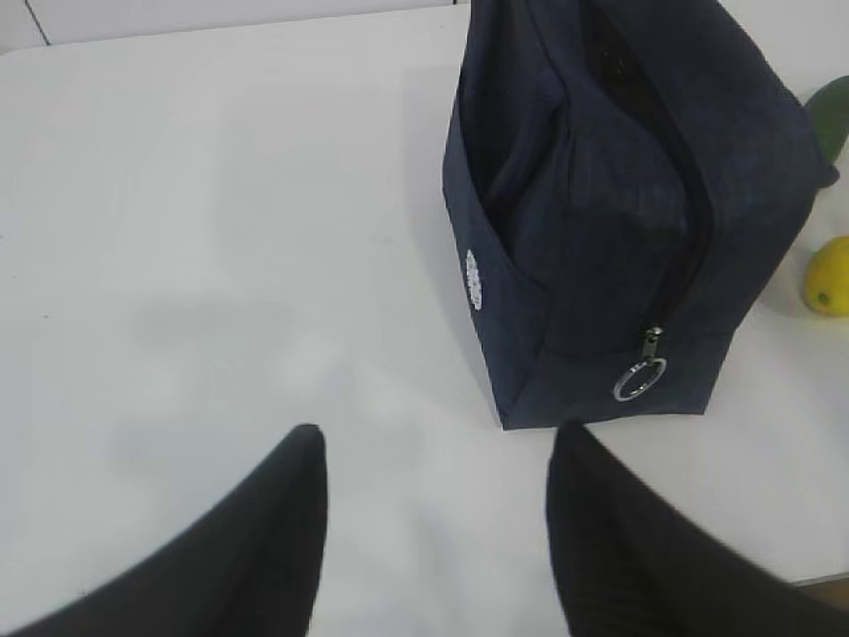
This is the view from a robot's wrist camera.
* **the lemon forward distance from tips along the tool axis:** 27.6cm
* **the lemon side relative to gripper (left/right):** right
